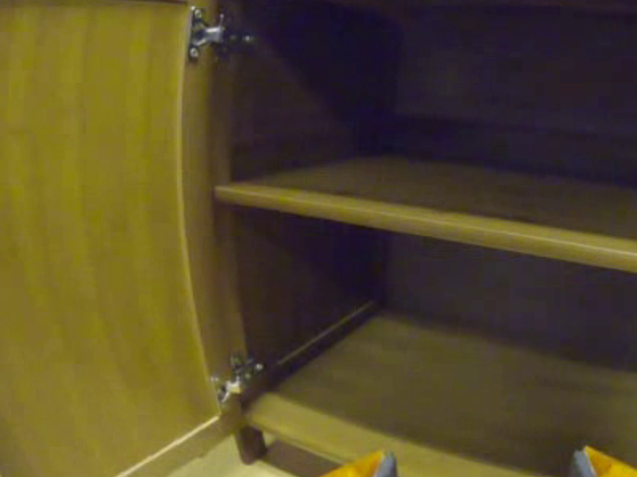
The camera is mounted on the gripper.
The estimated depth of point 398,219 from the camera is 36 centimeters.
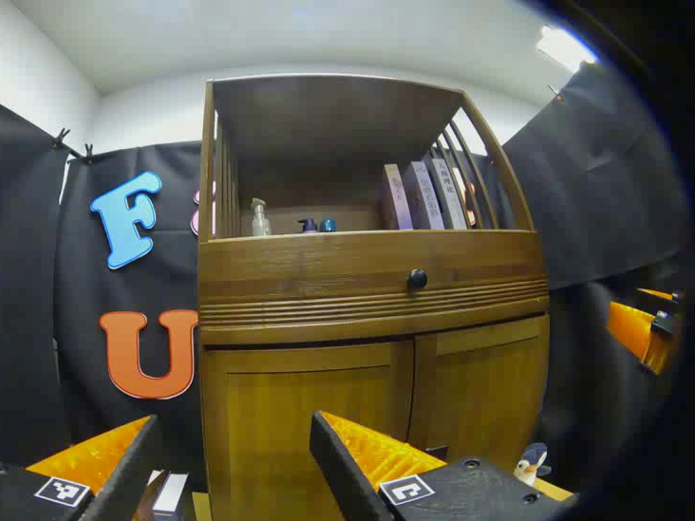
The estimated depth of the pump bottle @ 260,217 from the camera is 75 centimeters.
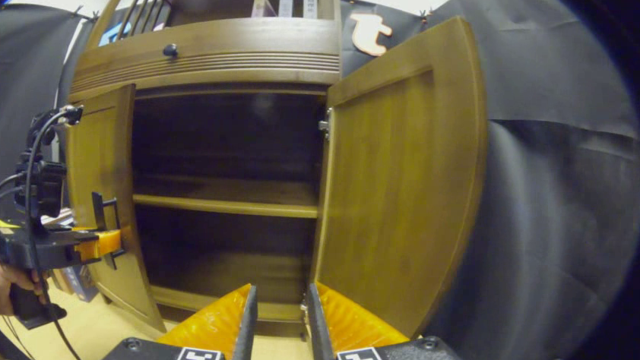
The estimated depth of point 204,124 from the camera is 63 centimeters.
